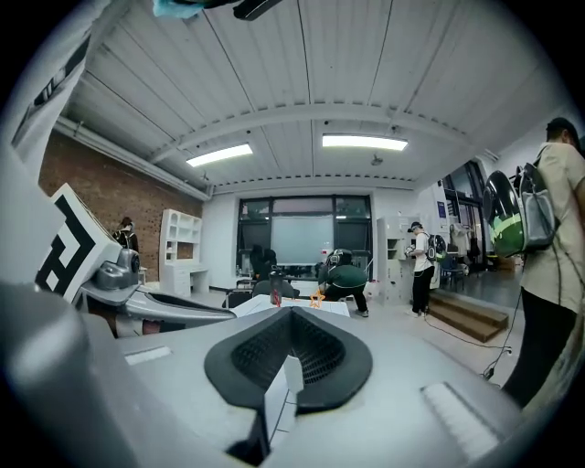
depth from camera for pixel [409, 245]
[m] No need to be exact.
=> 2.26 m
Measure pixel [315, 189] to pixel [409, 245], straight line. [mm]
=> 2400 mm
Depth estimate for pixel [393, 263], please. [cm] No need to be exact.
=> 235 cm
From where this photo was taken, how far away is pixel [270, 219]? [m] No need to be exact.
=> 3.63 m
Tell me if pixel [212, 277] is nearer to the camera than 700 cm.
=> yes
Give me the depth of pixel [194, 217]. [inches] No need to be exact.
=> 122 in
